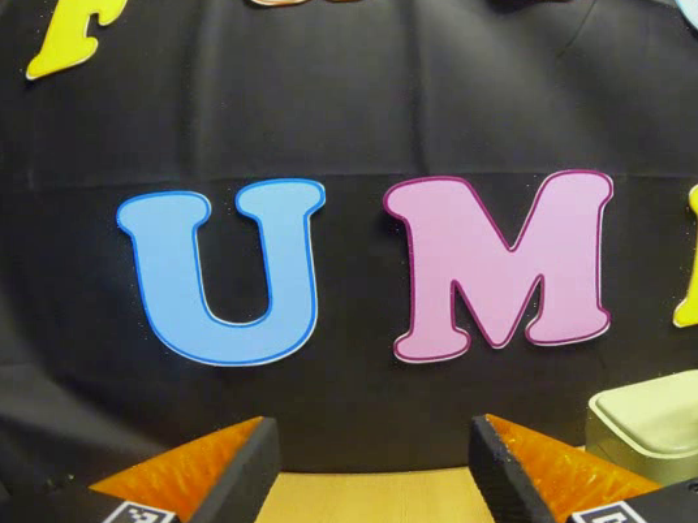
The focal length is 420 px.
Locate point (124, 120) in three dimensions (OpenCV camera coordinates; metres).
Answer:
(-0.370, -0.253, 0.573)

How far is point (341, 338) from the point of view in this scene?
594 millimetres

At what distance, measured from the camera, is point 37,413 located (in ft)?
2.073

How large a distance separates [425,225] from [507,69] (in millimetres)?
302

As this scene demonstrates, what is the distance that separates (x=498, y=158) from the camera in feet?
1.793

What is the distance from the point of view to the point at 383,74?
1.788 ft

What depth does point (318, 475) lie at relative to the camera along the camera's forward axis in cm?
72.0

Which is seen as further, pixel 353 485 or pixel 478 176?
pixel 353 485

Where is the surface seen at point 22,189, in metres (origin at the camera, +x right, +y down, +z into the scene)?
(-0.612, -0.138, 0.595)

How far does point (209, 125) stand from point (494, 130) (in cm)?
41.8

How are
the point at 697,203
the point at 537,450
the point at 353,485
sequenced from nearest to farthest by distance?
1. the point at 537,450
2. the point at 697,203
3. the point at 353,485

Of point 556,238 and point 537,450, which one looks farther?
point 556,238

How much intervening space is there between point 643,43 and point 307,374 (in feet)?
2.775

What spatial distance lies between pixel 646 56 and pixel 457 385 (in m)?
0.706

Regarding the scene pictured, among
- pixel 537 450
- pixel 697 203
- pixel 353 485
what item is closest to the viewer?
pixel 537 450

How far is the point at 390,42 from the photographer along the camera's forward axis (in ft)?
1.770

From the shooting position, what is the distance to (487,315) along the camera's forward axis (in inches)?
22.56

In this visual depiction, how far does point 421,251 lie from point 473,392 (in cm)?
26.8

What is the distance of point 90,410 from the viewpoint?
2.048 ft

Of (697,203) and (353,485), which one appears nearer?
(697,203)

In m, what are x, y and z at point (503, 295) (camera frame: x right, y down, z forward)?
(0.220, 0.058, 0.568)

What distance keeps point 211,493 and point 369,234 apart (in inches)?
19.56

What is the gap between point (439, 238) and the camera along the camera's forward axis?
1.842ft
